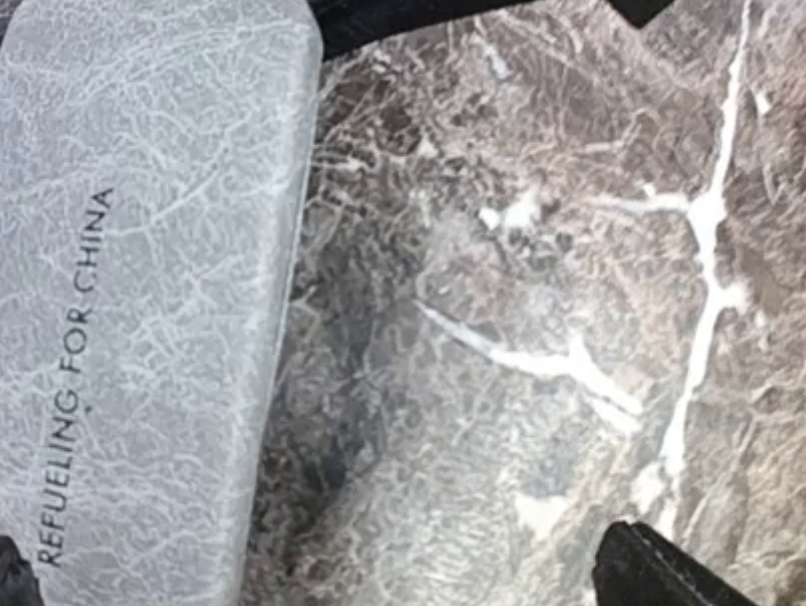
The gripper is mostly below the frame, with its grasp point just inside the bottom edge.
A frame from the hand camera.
**How far away does the grey case at column 109, row 316 sit from the point where this was shot? A rough figure will do.**
11 centimetres

**Is the grey case at column 109, row 316 located at the right of the gripper, in this picture?**
nope

